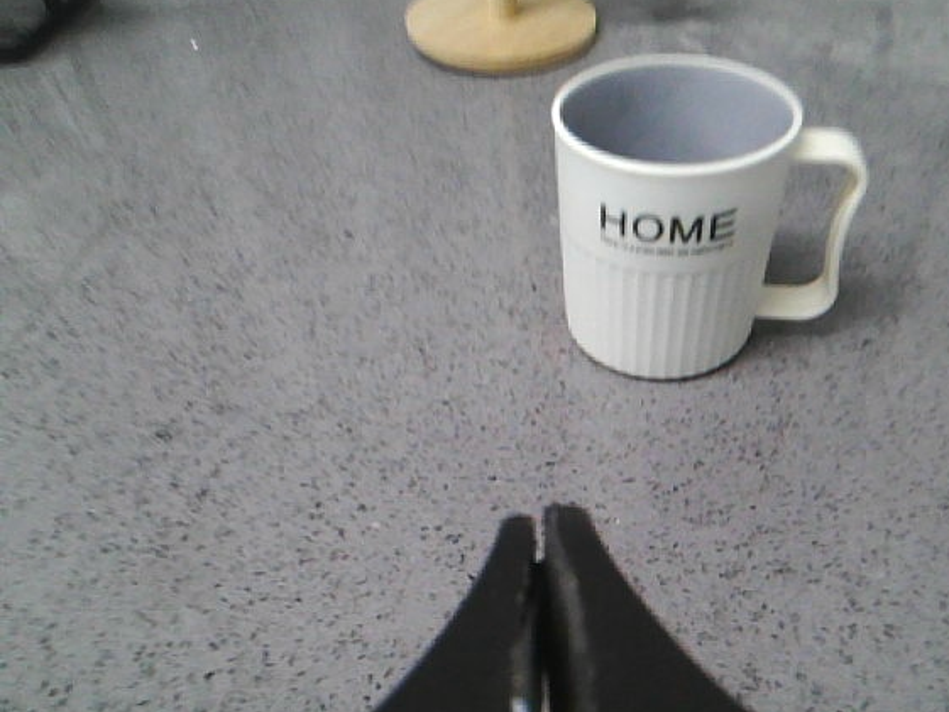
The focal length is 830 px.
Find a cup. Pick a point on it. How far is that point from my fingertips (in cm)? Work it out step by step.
Where the fingertips would meet: pixel (552, 576), depth ≈ 11.7 cm
Cup: pixel (679, 144), depth ≈ 31.6 cm
Ahead = object depth − fingertip depth = 31.6 − 11.7 = 19.9 cm
Right of the fingertips ≈ 4.9 cm
Down from the fingertips ≈ -11.1 cm
Total distance = √(ahead² + right² + down²) = √(19.9² + 4.9² + (-11.1)²) = 23.3 cm
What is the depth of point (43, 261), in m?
0.38
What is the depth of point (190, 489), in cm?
28.1
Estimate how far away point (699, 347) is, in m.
0.30
